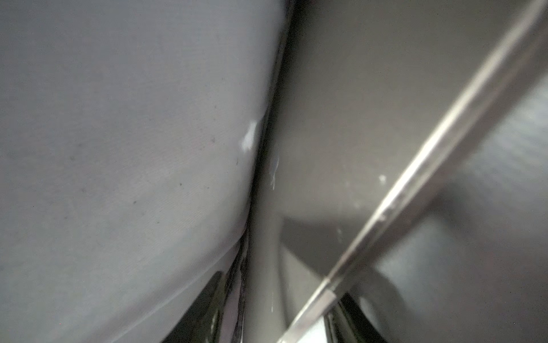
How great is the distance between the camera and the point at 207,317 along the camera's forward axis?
0.073m

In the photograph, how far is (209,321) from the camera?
0.249ft

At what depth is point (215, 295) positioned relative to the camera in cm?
8.2

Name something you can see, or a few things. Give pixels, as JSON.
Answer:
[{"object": "laptop", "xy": [415, 163]}]

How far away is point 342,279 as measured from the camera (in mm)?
70

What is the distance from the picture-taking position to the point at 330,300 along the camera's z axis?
76 mm

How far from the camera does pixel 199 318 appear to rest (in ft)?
0.221
